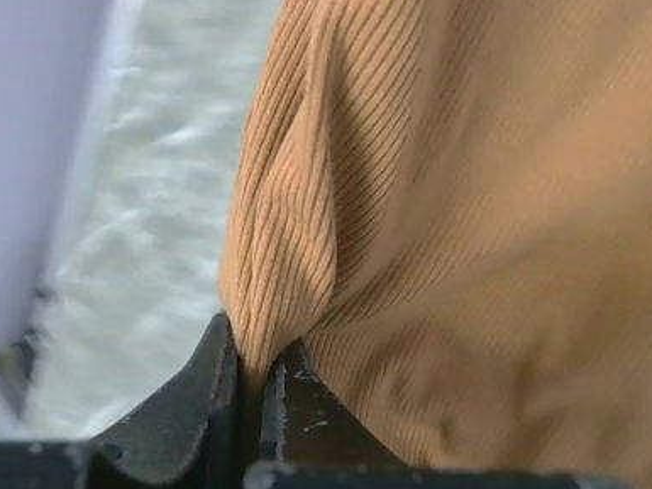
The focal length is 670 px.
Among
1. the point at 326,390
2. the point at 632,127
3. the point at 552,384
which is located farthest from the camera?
the point at 552,384

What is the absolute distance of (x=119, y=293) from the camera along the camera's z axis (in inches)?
11.40

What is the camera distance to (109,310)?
11.68 inches

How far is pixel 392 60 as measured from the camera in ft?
0.368

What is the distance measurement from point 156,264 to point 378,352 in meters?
0.142

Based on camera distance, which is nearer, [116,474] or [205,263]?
[116,474]

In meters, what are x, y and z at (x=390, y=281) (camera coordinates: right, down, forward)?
(0.014, 0.008, 0.144)

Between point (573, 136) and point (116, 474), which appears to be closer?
point (116, 474)

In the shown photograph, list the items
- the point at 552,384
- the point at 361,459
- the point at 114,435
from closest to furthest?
the point at 361,459, the point at 114,435, the point at 552,384

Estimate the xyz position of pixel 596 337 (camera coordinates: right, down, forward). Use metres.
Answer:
(0.061, 0.021, 0.152)

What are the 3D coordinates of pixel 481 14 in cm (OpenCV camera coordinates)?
(3.0, -4.4, 13.0)

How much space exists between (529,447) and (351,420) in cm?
8.4

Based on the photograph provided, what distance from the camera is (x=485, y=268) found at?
0.485 ft

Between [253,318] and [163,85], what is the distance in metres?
0.157

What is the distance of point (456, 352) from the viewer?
15.8 centimetres

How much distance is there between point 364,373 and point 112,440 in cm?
8.5

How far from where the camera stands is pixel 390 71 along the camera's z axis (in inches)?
4.45

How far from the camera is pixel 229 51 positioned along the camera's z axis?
22.5cm

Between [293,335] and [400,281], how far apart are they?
32 millimetres

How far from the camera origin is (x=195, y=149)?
9.58 inches

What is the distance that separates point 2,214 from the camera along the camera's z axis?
329 millimetres

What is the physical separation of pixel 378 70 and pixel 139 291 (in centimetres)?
19.5

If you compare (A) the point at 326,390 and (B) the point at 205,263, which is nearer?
(A) the point at 326,390
